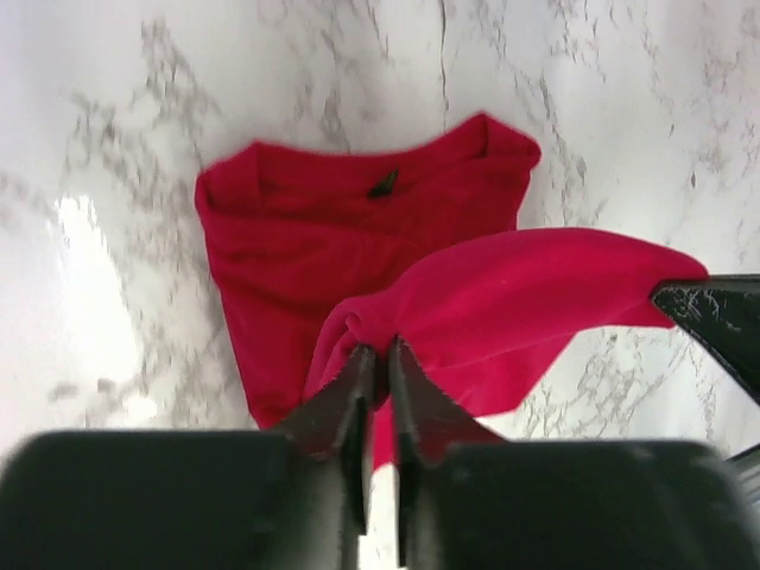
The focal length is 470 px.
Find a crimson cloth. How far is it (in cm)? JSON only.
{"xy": [325, 264], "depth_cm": 26.5}
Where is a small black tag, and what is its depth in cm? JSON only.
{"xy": [384, 187], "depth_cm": 27.2}
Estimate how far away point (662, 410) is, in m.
0.478
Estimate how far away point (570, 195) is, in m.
0.341
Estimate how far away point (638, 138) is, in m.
0.350
